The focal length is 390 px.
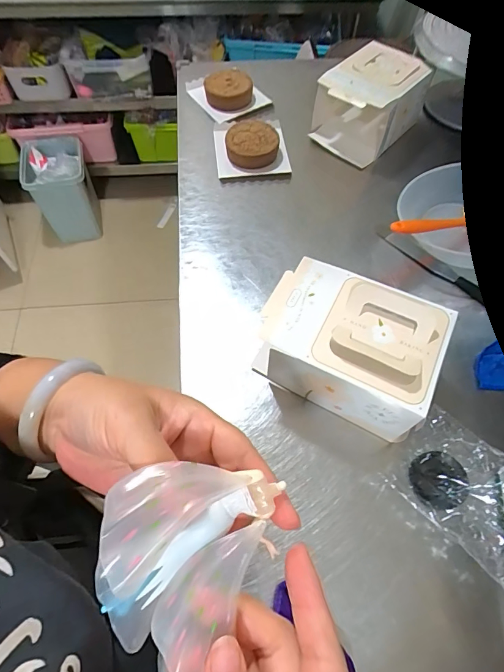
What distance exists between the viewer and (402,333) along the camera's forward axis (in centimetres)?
42.8

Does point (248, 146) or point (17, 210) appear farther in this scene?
point (17, 210)

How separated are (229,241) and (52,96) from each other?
137.2 cm

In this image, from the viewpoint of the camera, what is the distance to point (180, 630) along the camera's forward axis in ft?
0.517

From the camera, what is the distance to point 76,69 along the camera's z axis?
4.481ft

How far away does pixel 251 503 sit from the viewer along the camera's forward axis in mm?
184

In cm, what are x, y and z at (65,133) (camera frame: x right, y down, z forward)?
(-76.2, -82.7, 160.4)

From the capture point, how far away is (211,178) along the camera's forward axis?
70.9 centimetres

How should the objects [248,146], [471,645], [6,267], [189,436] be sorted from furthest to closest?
[6,267], [248,146], [471,645], [189,436]

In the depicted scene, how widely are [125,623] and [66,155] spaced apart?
1.724 metres

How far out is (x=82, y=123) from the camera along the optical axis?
1584mm

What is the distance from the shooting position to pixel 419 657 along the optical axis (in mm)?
384

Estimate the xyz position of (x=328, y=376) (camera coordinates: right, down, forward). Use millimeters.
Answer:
(82, 44, 420)

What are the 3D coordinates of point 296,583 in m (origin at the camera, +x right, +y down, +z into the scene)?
(0.020, 0.110, 0.174)

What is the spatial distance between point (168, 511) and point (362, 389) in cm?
28.9

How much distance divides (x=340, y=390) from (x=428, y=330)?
0.116 metres

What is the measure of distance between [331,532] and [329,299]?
0.259 meters

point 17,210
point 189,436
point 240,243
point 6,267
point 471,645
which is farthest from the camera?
point 17,210

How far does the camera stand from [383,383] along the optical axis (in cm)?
40.3

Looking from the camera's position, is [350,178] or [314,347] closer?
[314,347]

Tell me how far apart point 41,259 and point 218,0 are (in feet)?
3.892

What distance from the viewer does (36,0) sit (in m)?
1.182

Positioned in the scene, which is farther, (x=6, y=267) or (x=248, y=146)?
(x=6, y=267)
